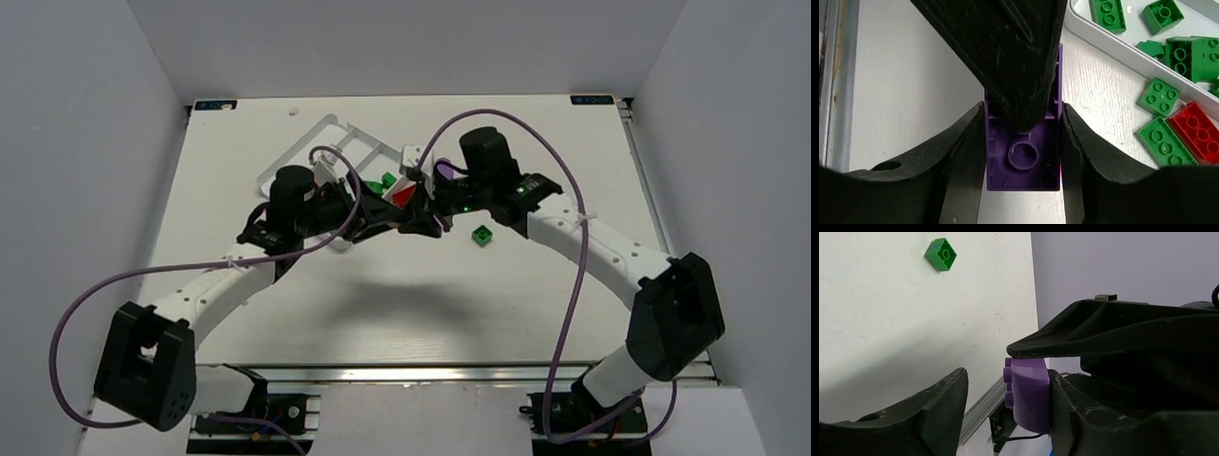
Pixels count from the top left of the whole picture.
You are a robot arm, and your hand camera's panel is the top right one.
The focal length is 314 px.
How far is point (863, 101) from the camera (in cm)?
34.4
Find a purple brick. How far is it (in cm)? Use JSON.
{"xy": [1021, 168], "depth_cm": 12.8}
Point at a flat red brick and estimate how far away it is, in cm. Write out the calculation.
Position in the image: (1201, 133)
Endpoints: (1187, 146), (1214, 124)
Span in the image = √((1214 − 1187)² + (146 − 124)²) = 35 px
Actual span ≈ 3.6 cm
Depth = focal length × actual span ÷ span in the image = 314 × 3.6 ÷ 35 = 32.3 cm
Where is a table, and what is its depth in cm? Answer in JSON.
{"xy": [901, 79], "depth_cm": 35.1}
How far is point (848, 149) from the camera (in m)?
0.332
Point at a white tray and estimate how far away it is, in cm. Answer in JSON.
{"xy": [1102, 37], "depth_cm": 33.2}
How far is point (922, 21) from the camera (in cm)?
36.9
